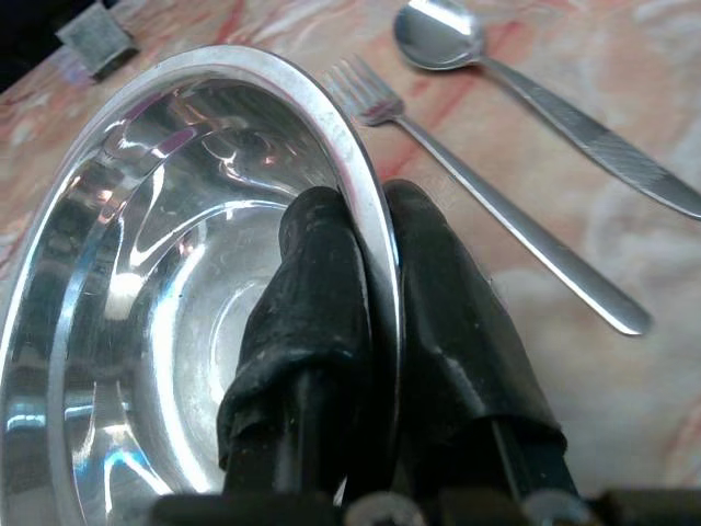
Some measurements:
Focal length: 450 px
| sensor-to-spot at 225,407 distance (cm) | 6.2 |
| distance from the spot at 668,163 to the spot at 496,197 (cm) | 5.5 |
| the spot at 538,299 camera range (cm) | 13.9 |
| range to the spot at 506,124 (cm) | 18.5 |
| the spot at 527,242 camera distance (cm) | 15.1 |
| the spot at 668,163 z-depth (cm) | 14.5 |
